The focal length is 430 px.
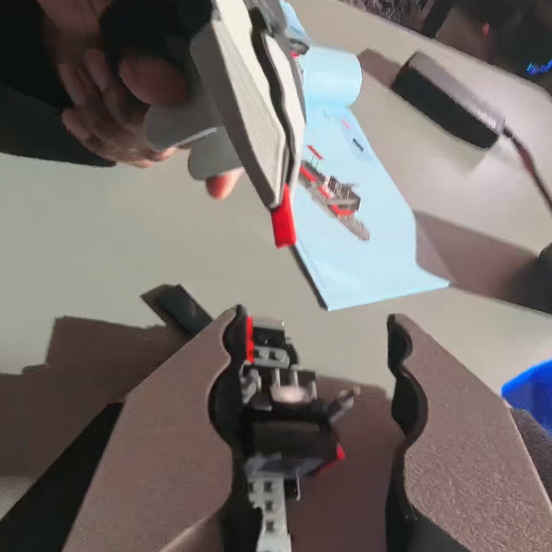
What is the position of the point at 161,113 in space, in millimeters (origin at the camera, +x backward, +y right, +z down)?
(-201, -45, -63)

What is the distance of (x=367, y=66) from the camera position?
495 mm

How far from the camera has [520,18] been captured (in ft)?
3.686

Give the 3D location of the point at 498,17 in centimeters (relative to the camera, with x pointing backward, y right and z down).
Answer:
(-117.3, 57.7, -63.5)

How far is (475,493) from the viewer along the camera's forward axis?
66 mm

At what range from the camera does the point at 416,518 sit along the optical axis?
0.203ft

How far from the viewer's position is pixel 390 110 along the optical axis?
0.455 metres

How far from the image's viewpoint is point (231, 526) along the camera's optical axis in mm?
66

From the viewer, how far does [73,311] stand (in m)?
0.214

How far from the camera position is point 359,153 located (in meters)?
0.387

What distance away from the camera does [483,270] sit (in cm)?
35.2
